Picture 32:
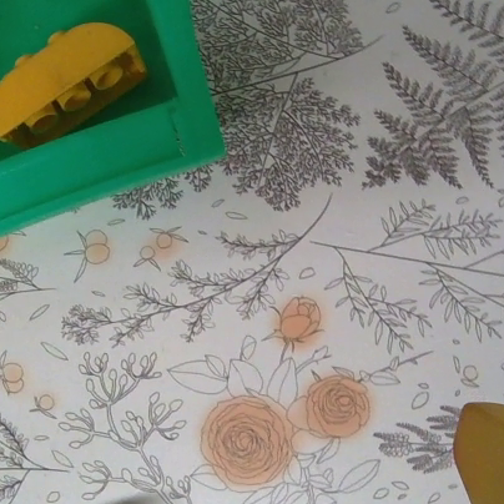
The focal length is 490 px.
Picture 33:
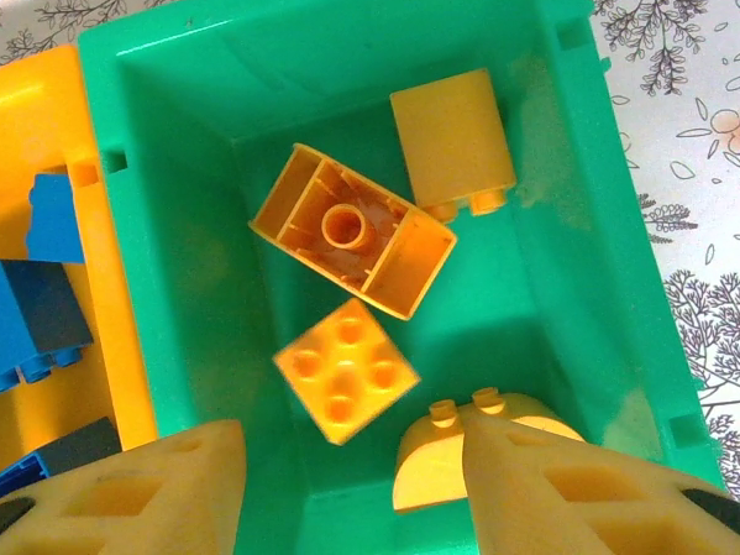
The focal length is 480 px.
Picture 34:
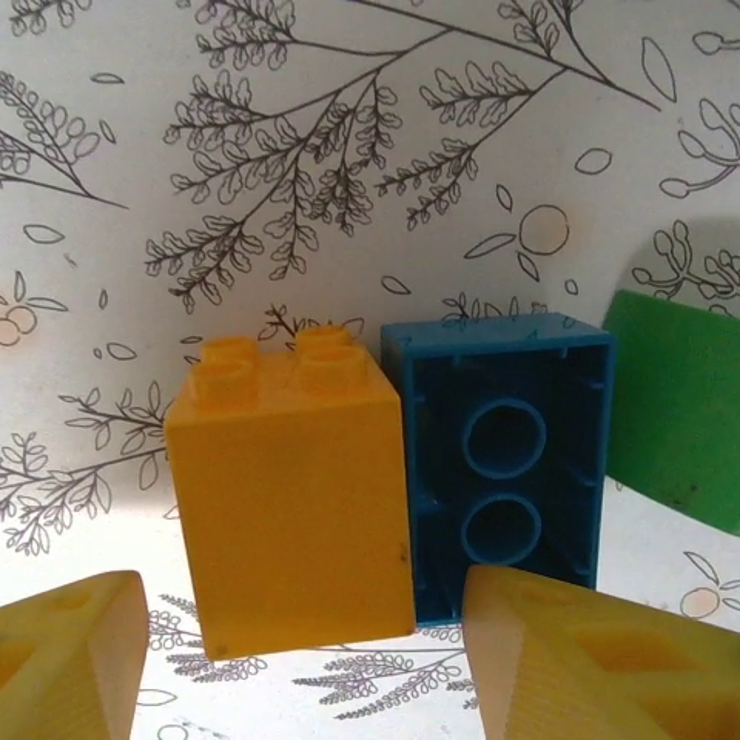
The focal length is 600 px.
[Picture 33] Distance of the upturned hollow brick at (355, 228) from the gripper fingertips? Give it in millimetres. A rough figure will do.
About 75 mm
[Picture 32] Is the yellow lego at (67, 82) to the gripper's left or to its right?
Left
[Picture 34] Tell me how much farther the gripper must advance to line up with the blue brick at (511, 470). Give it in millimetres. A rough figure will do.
About 8 mm
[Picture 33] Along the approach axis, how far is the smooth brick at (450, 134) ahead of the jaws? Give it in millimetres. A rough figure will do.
About 84 mm
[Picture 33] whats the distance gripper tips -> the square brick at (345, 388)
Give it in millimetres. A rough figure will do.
About 51 mm
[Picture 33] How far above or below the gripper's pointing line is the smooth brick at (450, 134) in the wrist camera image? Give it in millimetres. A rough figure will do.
Up 42 mm
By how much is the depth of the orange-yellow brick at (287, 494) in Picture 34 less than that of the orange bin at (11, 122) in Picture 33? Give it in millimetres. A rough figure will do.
56 mm
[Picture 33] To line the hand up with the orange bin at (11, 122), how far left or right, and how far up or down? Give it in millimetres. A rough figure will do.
Left 98 mm; up 49 mm
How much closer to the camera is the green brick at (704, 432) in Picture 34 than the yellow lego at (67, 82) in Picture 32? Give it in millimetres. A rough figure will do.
90 mm
